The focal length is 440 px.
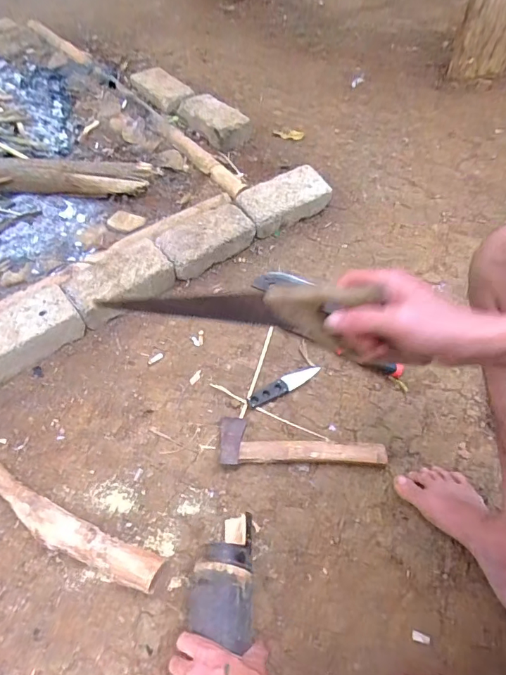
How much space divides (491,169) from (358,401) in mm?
790

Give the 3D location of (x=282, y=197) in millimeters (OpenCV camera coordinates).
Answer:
(67, -321, 1002)

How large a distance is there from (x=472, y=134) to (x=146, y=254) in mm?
982

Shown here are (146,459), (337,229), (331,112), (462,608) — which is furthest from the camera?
(331,112)

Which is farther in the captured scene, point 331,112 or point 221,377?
point 331,112

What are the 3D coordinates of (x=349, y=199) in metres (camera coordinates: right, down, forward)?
(0.238, -0.342, 1.087)

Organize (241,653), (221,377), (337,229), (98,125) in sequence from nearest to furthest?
(241,653)
(221,377)
(337,229)
(98,125)

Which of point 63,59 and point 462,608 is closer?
point 462,608

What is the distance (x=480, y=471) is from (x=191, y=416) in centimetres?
48.4

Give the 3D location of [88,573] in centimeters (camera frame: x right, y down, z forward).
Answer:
(-24.2, 34.7, 64.7)

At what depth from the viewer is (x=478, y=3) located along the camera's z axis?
121.8cm

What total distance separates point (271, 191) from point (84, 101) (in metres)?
0.718

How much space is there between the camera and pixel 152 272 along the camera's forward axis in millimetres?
887

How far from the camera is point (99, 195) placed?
41.89 inches

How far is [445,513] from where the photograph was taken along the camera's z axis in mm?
635

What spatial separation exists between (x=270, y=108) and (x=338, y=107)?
0.211 m

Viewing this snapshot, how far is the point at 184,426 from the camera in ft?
2.527

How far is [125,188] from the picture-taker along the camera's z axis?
105.8 centimetres

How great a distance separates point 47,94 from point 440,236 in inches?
47.80

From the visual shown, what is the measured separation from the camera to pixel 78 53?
1471 mm

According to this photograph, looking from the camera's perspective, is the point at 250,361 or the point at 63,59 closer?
the point at 250,361

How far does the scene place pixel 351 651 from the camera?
0.586 m

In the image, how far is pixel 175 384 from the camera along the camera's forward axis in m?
0.820
